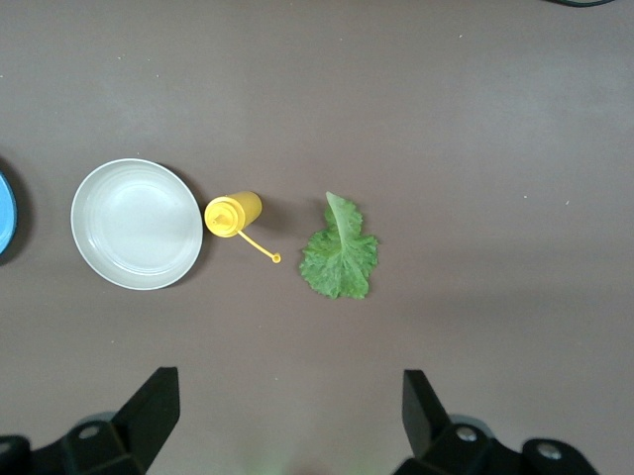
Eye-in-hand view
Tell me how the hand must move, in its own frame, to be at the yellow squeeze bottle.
Left: 8.7 centimetres; up: 5.7 centimetres; forward: 27.7 centimetres.
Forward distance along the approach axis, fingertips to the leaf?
41.3 centimetres.
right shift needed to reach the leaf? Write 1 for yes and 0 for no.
1
